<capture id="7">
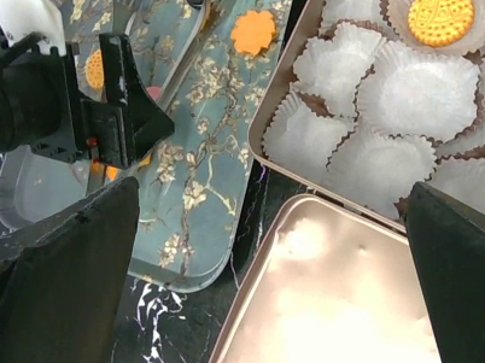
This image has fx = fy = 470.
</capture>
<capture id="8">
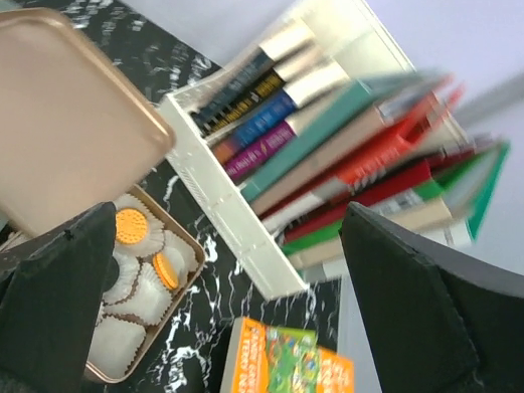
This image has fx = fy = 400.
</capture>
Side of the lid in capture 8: left.
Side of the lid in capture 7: right.
